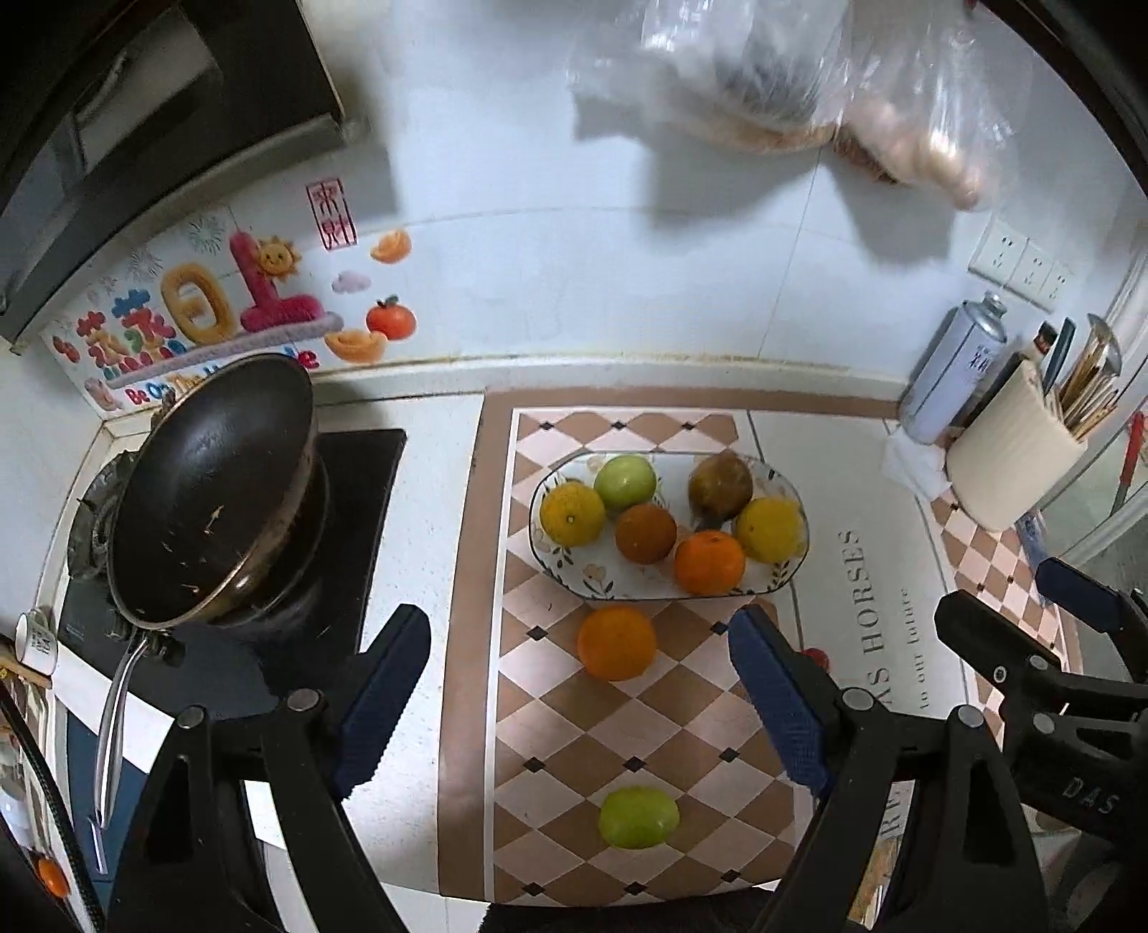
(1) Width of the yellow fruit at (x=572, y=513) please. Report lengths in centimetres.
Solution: 5.6 centimetres
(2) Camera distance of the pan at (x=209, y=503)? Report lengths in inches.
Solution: 14.7 inches
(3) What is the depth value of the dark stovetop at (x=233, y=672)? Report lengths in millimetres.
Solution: 330 millimetres
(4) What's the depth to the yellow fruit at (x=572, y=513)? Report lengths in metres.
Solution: 0.368 metres
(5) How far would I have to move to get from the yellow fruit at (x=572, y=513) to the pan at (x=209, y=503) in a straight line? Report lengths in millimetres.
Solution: 418 millimetres
